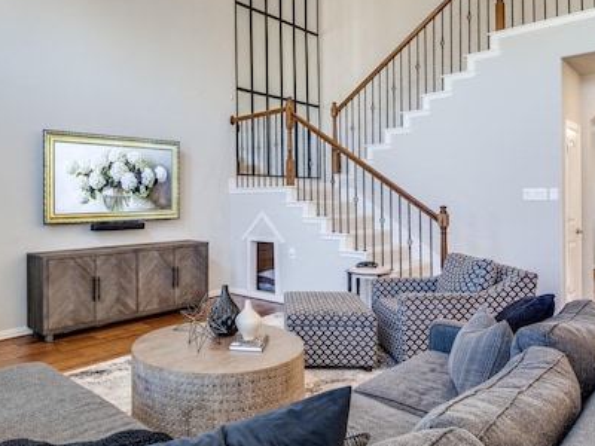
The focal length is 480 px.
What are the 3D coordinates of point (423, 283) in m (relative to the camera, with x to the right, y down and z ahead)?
(1.00, 0.49, 4.10)

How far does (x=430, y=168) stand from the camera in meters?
5.81

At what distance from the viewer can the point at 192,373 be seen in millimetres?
2010

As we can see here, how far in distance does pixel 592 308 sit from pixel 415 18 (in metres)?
5.96

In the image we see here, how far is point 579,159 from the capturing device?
18.4 ft

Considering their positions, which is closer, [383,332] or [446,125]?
[383,332]

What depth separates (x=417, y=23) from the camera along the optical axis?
23.0 ft

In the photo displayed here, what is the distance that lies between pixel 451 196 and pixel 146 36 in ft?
12.5

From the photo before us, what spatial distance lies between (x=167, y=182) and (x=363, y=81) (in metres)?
3.34

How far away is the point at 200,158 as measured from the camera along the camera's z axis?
18.8 ft

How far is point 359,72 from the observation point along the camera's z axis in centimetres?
760

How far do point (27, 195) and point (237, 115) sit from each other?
2.98 metres

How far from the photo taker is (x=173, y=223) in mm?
5417

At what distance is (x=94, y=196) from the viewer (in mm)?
4586

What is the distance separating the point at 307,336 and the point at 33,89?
3.29 meters

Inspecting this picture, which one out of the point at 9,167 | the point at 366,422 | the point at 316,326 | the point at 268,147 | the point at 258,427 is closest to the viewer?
the point at 258,427

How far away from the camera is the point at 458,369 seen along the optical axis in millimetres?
1990

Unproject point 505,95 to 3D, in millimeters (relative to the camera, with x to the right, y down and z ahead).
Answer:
(2079, -1296, 5275)

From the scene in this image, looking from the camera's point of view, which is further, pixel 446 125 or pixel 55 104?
pixel 446 125

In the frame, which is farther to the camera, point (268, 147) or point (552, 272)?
point (268, 147)

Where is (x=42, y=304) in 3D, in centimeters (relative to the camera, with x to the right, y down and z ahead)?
(-221, 70, 390)

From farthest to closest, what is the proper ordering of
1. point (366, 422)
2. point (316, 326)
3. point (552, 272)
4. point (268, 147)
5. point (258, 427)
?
1. point (268, 147)
2. point (552, 272)
3. point (316, 326)
4. point (366, 422)
5. point (258, 427)

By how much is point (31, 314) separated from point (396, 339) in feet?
10.2
